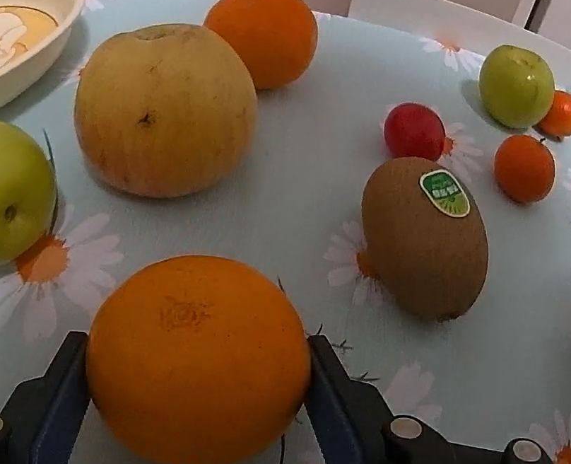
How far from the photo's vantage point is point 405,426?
0.265 ft

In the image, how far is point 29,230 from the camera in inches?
5.08

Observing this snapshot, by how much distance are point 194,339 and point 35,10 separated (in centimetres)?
27.8

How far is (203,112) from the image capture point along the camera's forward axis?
5.48 inches

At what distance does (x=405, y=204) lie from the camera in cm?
14.8

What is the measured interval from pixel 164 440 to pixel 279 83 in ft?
0.590

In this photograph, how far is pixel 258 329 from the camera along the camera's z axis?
0.098 m

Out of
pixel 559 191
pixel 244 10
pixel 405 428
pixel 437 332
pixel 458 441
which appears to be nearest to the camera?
pixel 405 428

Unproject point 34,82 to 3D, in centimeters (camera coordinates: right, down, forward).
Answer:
(-12.7, -7.9, 18.8)

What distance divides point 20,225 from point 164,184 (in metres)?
0.053

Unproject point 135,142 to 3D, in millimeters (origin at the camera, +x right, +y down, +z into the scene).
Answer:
(-49, -30, 137)

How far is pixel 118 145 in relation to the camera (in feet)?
0.454

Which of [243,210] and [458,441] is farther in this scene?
[243,210]

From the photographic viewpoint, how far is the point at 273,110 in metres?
0.218

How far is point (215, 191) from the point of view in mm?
178

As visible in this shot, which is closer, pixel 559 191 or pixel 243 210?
pixel 243 210

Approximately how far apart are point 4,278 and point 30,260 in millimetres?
12

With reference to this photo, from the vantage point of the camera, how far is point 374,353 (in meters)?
0.148

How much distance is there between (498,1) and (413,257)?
0.395 meters

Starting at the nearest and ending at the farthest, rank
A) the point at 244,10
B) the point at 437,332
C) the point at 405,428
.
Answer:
the point at 405,428 → the point at 437,332 → the point at 244,10

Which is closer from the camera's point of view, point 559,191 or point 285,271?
point 285,271

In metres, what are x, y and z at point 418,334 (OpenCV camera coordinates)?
(0.051, 0.038, 0.156)

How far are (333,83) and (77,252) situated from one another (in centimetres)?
17.1
